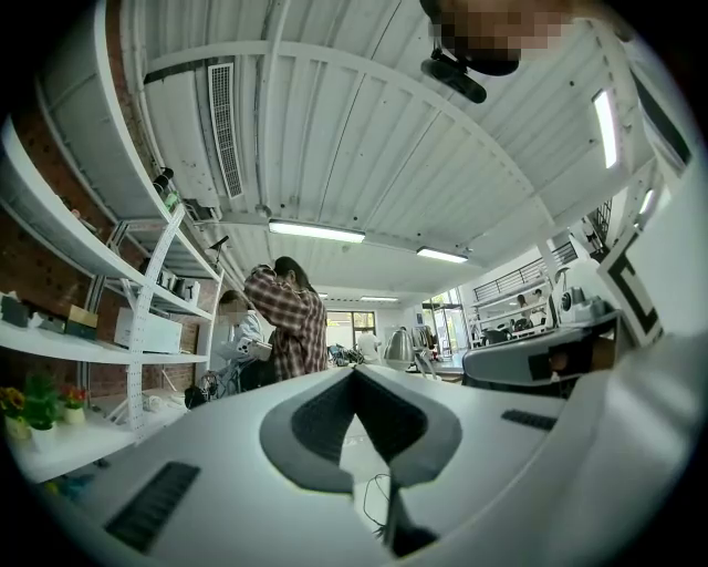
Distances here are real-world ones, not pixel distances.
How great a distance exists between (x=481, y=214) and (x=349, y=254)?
2512 millimetres

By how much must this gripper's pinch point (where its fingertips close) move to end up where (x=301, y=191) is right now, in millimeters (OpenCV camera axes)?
(-634, -1216, 1746)

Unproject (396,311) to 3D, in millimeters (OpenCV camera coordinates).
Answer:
(1606, 962, 5927)

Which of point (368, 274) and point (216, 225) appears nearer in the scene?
point (216, 225)

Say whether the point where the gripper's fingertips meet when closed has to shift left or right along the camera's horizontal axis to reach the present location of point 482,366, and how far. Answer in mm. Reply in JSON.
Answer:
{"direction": "right", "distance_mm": 93}

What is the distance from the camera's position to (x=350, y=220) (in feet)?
7.983

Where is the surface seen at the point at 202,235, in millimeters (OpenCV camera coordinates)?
(-1975, -663, 1729)

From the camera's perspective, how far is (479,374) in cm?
10.4

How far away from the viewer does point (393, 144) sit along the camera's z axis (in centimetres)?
136.7

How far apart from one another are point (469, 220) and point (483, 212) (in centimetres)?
28.5

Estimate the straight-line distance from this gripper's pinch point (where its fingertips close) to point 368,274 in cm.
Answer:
415.4

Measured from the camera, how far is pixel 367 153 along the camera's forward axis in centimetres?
146.5

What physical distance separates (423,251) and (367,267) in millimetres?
1496

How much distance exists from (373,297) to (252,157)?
4.481 meters

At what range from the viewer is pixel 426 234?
109.87 inches

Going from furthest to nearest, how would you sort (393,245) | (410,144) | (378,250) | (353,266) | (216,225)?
(353,266) > (378,250) > (393,245) > (216,225) > (410,144)

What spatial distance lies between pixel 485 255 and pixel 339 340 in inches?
198.15

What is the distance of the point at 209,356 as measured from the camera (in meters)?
1.351

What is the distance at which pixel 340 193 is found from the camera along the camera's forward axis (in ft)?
6.400

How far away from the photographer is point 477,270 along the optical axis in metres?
4.045

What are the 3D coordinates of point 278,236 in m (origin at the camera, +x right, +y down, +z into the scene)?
(-1.257, -0.830, 2.644)

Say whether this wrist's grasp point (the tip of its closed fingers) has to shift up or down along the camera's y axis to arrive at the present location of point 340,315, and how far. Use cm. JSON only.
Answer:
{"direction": "down", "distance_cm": 101.0}

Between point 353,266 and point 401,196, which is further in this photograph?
point 353,266

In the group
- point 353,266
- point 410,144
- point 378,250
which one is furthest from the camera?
point 353,266

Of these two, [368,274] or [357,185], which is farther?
[368,274]

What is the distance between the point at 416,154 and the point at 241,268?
157.78 inches

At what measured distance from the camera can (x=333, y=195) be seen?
1.969 m
